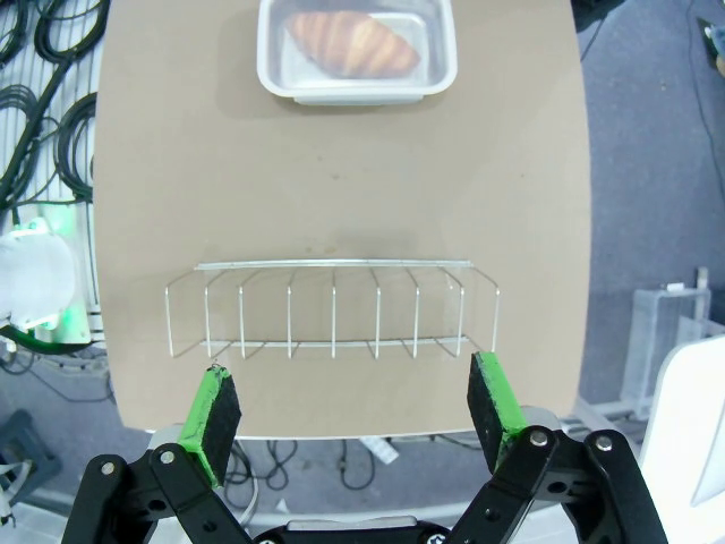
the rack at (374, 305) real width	10.7 centimetres.
